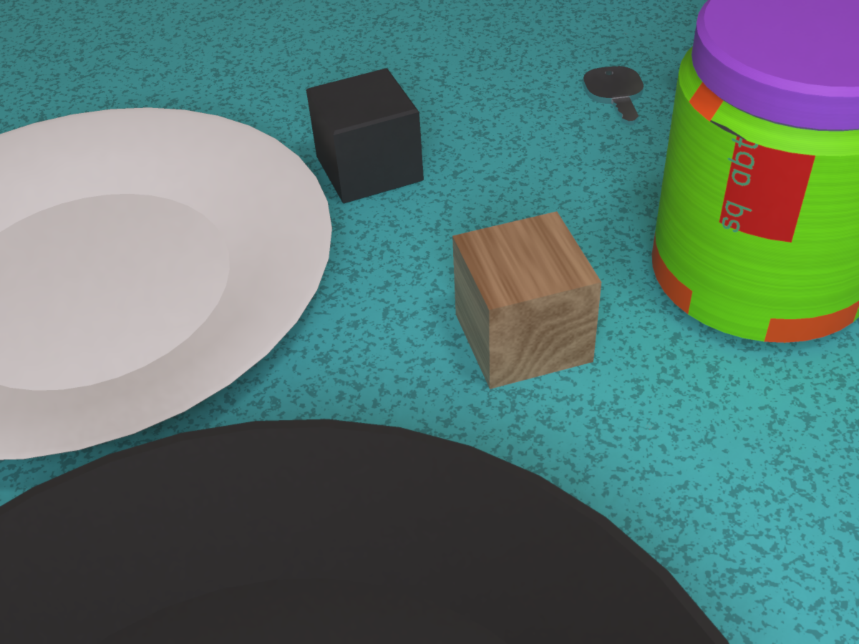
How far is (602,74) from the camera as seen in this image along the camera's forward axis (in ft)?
1.568

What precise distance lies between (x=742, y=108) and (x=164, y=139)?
0.253m

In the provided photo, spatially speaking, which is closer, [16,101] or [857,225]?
[857,225]

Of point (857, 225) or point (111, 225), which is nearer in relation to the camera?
point (857, 225)

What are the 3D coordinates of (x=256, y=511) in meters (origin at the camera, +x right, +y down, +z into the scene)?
(-0.050, 0.055, 0.288)

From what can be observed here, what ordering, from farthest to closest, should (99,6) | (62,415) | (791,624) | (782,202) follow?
(99,6) > (62,415) > (782,202) > (791,624)

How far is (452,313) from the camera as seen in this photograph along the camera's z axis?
0.374m

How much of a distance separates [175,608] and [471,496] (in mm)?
94

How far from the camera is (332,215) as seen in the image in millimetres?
418

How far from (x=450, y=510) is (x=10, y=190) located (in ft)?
0.854

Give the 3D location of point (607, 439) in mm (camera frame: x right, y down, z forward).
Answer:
(59, 39, 329)

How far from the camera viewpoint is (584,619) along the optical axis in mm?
259

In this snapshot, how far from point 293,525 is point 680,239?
0.537 feet

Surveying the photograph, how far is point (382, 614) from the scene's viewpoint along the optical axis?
0.284m

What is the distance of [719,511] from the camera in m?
0.307

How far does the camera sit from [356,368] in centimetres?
35.7

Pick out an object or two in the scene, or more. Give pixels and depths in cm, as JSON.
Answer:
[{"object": "block", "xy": [366, 134], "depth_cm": 40.3}]

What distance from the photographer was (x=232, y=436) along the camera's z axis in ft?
0.922
